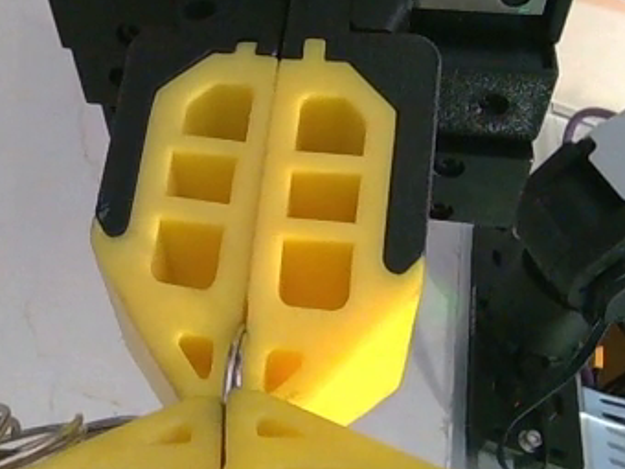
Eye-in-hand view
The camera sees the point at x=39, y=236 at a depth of 46.0cm.
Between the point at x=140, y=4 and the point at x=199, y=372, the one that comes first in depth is the point at x=199, y=372.
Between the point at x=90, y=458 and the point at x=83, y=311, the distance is 38.2cm.
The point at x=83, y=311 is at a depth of 43.6cm.
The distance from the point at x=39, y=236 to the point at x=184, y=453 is 41.9cm.
